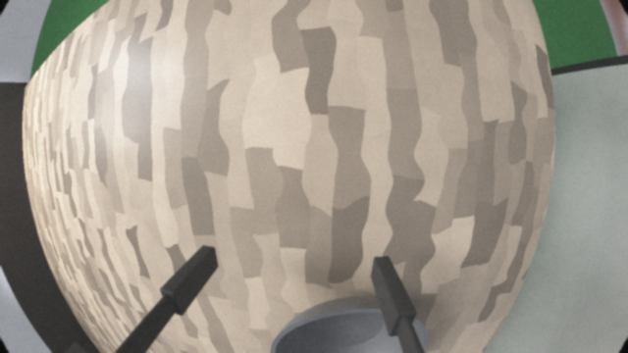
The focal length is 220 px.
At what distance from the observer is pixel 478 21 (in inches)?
3.65

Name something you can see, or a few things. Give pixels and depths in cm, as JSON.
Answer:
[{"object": "bowl", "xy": [341, 329], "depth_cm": 13.4}]

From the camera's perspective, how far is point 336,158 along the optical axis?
11.6 cm

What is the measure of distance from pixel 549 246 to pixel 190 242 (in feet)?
2.154

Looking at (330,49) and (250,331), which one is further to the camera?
(250,331)

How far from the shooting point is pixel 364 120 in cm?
11.2

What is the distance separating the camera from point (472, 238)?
0.120 metres

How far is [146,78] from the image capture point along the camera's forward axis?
113 mm

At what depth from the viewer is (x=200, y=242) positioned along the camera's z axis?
131 millimetres

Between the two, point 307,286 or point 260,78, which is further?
point 307,286

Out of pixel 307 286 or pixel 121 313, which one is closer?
pixel 307 286

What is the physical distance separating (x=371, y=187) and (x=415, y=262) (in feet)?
0.200

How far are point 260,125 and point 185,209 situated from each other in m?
0.076

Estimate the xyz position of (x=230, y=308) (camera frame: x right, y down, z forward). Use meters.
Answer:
(-0.065, 0.103, 0.141)

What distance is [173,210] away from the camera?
0.128 meters

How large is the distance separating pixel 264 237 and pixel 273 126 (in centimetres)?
6.6

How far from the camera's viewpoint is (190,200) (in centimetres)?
12.6

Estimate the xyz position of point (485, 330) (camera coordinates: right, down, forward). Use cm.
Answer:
(18.0, 16.2, 13.8)
